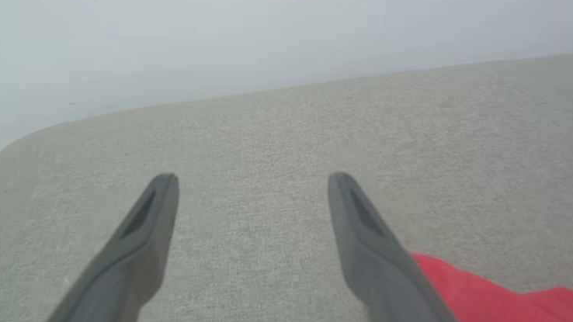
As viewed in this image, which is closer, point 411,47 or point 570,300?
point 570,300

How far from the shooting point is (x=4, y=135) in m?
0.692

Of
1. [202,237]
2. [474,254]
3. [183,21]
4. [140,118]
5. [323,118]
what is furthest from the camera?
[183,21]

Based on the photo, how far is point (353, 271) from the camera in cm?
8.3

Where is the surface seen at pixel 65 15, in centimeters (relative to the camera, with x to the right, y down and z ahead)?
(-34.3, -22.7, 56.3)

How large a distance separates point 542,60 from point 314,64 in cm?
31.9

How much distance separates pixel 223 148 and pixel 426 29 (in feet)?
1.402

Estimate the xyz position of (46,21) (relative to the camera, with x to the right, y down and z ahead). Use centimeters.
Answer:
(-37.8, -22.0, 56.7)

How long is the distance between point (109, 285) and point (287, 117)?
342mm

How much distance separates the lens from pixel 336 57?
25.00 inches

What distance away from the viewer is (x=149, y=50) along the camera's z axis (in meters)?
0.606

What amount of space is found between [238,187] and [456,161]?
0.180 metres

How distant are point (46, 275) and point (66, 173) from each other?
134 mm

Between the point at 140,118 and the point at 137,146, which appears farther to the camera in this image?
the point at 140,118

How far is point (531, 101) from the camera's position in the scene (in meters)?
0.375

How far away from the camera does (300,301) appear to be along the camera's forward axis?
9.33 inches

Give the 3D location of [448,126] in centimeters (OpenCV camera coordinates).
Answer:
(14.7, -3.2, 35.5)

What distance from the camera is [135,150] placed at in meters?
0.390

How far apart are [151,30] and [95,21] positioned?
0.285 ft

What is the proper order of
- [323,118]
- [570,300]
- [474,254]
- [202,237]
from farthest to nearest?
1. [323,118]
2. [202,237]
3. [474,254]
4. [570,300]

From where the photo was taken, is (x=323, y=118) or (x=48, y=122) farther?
(x=48, y=122)

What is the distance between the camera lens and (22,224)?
324 mm

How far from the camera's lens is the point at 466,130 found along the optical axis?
0.346 meters
